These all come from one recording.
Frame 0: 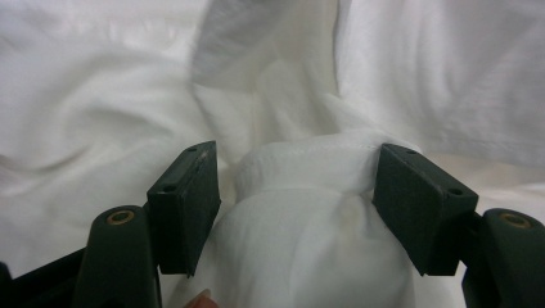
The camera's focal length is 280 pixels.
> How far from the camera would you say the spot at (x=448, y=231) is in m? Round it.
0.08 m.
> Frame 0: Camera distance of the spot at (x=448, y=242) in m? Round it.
0.08 m.
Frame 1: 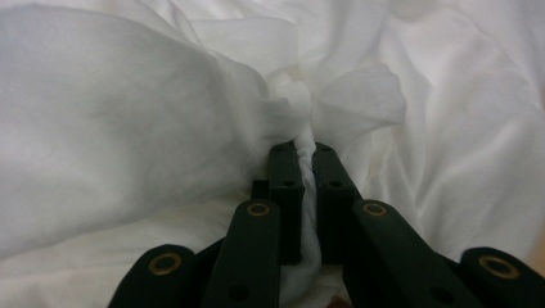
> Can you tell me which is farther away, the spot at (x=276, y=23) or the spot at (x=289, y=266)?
The spot at (x=276, y=23).
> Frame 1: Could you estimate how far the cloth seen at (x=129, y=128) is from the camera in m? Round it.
0.11 m.
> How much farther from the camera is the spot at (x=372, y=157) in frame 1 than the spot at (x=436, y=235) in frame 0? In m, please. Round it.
0.05 m.
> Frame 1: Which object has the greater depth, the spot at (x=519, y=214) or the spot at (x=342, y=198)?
The spot at (x=519, y=214).
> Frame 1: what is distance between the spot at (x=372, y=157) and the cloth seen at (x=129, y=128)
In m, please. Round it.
0.10 m.
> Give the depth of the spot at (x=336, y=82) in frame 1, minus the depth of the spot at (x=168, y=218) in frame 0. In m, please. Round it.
0.07 m.
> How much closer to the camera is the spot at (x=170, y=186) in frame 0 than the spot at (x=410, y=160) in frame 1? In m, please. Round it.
0.05 m.
